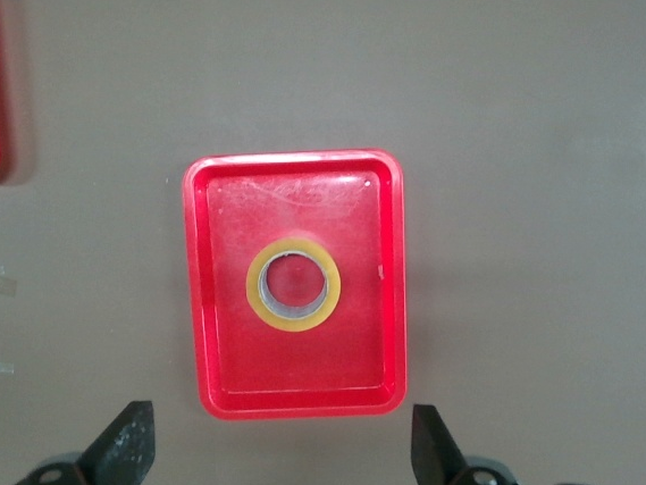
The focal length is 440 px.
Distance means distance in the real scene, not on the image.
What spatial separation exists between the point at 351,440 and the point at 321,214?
12.16 inches

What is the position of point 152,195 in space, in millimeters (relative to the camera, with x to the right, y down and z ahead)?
(-218, -59, 558)

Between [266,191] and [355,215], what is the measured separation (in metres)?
0.118

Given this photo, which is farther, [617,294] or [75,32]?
[617,294]

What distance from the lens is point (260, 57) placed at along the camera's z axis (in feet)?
1.786

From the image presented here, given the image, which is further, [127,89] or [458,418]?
[458,418]

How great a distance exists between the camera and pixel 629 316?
1.894ft

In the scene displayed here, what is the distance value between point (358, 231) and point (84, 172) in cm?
35.7

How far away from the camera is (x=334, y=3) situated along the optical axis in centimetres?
54.0

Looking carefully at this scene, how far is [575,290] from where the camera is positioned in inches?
22.58

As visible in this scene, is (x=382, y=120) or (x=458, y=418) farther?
(x=458, y=418)

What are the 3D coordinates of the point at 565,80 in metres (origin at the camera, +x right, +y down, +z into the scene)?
(0.300, -0.201, 0.550)

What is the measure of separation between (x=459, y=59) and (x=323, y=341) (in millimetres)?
394

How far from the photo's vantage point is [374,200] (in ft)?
1.840

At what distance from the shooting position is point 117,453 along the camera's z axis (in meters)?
0.120

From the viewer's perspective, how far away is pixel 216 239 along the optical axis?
563 mm

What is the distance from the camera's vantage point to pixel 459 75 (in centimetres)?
54.8

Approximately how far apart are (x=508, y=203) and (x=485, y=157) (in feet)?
0.217

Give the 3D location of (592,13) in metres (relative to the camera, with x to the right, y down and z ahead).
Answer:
(0.327, -0.279, 0.543)

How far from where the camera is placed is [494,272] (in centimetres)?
57.1

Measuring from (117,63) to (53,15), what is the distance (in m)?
0.095
